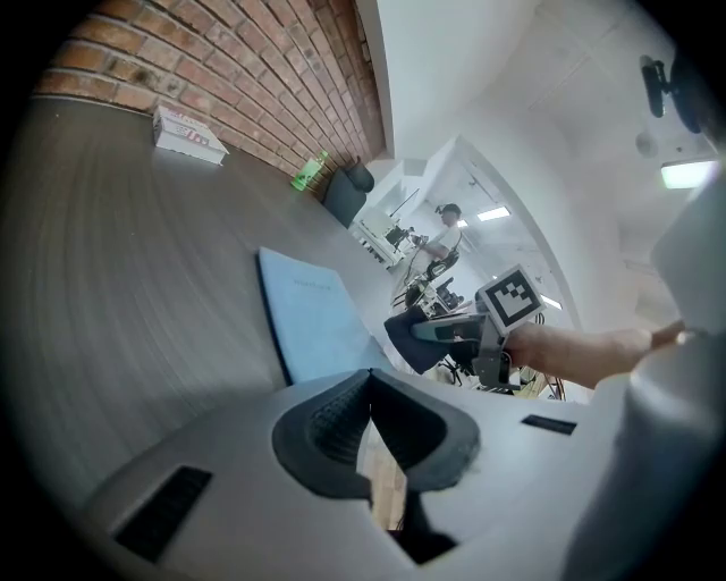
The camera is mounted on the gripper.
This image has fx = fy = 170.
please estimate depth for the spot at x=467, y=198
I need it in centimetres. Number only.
341.8
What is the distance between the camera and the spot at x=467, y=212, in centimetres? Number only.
387.8
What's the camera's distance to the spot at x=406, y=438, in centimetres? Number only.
6.9
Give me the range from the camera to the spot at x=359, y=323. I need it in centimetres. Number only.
26.2
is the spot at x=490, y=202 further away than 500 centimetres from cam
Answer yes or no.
No
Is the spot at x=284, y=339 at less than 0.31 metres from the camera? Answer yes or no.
Yes
